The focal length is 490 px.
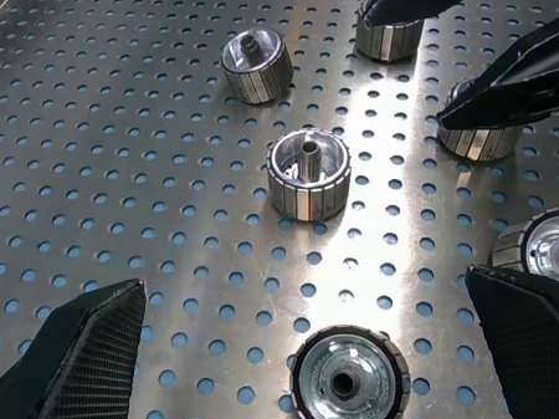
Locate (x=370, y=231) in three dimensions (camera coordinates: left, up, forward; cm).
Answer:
(-4.0, -1.0, 21.7)

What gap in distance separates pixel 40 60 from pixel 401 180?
235 mm

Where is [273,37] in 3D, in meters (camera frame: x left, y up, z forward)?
(0.003, 0.092, 0.266)

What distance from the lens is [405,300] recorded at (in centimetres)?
19.7

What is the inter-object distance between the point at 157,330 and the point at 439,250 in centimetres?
12.2

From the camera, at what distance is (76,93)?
0.929 feet

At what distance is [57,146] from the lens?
26.0 centimetres

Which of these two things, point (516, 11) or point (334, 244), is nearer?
point (334, 244)

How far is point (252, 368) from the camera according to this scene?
0.183m

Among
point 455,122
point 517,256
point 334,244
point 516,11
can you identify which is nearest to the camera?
point 455,122

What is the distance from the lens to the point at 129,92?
0.927 feet

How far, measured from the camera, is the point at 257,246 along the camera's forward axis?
0.704 ft

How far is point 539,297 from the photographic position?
0.265ft

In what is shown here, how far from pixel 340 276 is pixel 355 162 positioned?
0.063 m

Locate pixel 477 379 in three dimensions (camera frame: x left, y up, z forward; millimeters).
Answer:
(-72, -62, 179)

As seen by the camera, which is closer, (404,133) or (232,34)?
(404,133)

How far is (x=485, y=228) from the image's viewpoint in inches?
8.51

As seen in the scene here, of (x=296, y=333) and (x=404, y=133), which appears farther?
(x=404, y=133)

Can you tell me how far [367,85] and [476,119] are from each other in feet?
0.422

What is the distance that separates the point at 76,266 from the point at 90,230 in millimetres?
19

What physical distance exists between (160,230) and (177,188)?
2.5 centimetres

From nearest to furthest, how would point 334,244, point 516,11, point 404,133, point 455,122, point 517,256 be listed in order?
point 455,122 < point 517,256 < point 334,244 < point 404,133 < point 516,11

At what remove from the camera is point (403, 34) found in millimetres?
271
